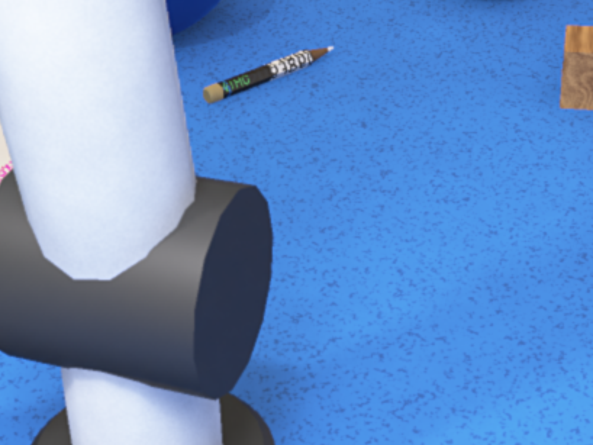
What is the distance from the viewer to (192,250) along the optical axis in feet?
1.21

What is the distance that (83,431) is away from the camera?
41.6 cm

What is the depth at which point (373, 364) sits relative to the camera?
21.04 inches

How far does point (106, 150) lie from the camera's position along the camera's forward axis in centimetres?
34.5

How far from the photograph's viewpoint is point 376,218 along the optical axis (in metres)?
0.62

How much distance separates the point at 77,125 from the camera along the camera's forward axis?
338 mm

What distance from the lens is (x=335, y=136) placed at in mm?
690
